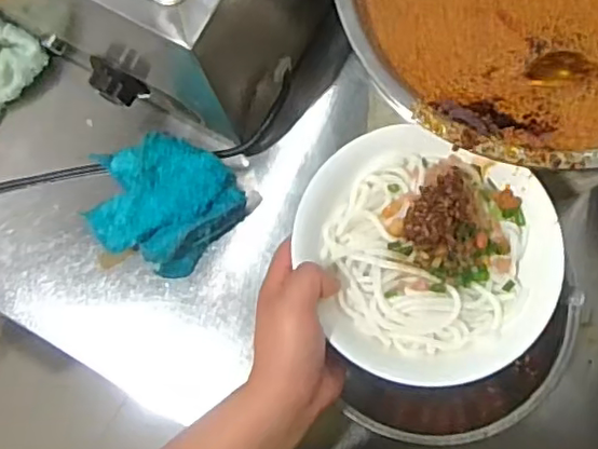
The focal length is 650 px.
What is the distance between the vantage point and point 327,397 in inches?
16.46

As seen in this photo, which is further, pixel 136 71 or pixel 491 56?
pixel 136 71

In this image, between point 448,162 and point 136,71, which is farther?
point 136,71

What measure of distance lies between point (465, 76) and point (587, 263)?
0.706ft

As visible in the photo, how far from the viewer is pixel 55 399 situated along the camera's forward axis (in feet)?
4.790

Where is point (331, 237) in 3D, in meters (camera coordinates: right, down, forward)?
(0.023, 0.009, 0.453)

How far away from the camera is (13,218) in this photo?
0.602 meters

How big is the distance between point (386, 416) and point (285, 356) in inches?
8.75

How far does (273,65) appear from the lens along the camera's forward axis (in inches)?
21.71

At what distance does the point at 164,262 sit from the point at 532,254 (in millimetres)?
301

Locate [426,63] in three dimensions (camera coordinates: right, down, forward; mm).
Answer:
(93, -117, 473)

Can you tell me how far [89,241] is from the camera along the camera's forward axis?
602mm

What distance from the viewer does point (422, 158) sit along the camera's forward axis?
17.96 inches

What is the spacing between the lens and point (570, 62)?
0.430 m

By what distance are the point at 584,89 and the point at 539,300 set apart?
0.155m

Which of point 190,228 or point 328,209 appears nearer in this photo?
point 328,209

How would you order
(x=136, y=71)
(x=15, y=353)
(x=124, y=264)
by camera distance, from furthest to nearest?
(x=15, y=353), (x=124, y=264), (x=136, y=71)

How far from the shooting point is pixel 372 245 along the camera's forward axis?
448 mm

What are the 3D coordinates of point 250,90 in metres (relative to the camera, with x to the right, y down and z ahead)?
(-0.041, -0.114, 0.551)

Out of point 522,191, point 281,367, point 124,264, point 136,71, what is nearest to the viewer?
point 281,367

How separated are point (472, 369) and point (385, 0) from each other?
0.271 m

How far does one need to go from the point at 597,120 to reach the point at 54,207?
0.462m

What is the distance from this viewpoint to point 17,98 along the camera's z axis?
0.627m
